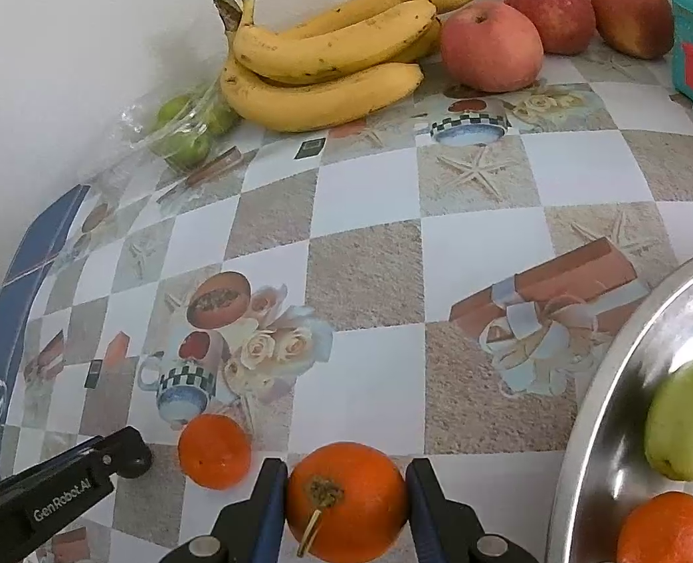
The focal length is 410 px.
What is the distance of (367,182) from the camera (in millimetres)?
254

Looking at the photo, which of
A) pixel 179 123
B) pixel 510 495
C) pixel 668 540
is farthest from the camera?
pixel 179 123

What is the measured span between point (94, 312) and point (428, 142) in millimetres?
311

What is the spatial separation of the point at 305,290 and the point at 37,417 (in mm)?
307

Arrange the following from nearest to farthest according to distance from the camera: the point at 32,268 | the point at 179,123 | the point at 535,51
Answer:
the point at 535,51 → the point at 179,123 → the point at 32,268

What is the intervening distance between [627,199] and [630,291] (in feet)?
0.192

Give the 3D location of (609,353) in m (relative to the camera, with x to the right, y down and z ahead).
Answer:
(0.094, 0.021, 0.122)

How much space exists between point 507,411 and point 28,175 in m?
0.752

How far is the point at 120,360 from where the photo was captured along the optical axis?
27.4cm

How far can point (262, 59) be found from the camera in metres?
0.286

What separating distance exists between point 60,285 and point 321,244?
1.091 ft

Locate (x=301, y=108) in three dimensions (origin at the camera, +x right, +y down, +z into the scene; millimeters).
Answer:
(-33, -136, 296)

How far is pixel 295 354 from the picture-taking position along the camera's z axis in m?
0.212

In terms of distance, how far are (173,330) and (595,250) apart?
261mm

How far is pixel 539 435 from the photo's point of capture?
14.5 centimetres

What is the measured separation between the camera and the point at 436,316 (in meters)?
0.191

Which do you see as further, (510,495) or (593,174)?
(593,174)

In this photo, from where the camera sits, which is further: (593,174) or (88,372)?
(88,372)

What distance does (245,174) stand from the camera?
1.042 feet

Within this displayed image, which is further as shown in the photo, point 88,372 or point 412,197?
point 88,372

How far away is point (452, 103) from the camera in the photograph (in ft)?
0.900

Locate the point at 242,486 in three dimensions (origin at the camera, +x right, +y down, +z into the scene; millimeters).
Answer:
(-54, 102, 184)

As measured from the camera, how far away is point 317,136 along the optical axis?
0.309m
